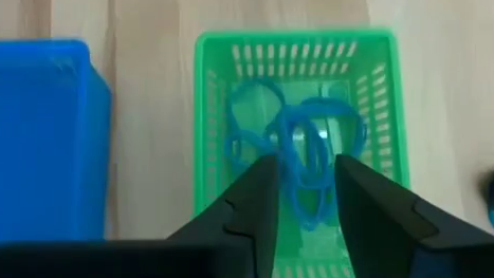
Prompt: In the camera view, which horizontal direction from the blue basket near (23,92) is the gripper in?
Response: Right

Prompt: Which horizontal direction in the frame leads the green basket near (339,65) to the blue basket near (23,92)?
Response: Left

